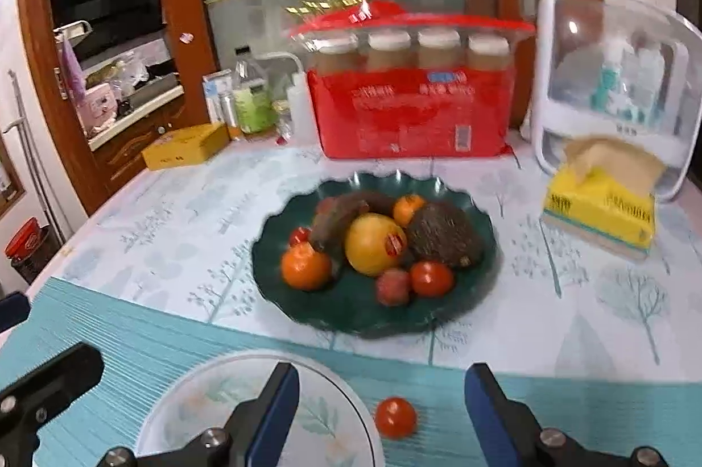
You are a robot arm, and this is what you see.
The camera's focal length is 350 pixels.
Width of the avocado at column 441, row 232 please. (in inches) My estimate is 2.6 inches.
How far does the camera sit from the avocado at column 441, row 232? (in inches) The camera is 11.4 inches from the avocado at column 441, row 232.
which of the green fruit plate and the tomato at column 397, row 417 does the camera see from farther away The green fruit plate is further.
